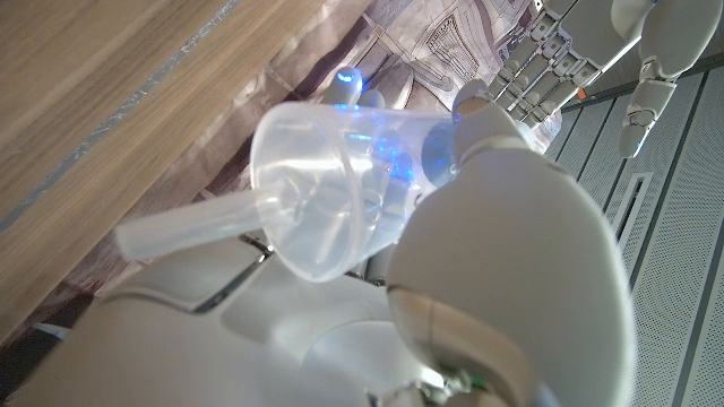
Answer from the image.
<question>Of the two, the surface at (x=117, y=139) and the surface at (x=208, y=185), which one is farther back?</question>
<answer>the surface at (x=208, y=185)</answer>
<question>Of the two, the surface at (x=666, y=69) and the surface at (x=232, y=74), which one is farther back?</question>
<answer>the surface at (x=232, y=74)</answer>
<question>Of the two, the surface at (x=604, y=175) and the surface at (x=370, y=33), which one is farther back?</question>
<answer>the surface at (x=604, y=175)</answer>
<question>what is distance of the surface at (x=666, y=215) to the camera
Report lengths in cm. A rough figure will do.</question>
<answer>116 cm</answer>
